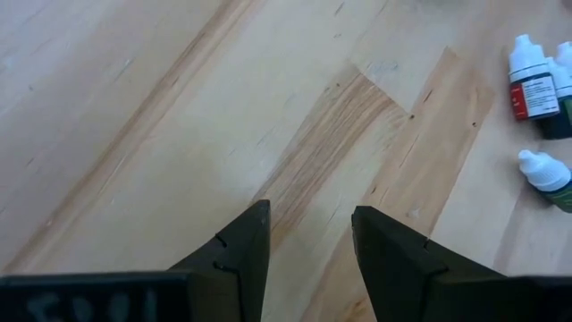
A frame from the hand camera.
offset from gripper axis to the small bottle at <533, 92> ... Right by 12.4 centimetres, then up by 3.9 centimetres.
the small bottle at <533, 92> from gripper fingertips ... 14.5 centimetres.
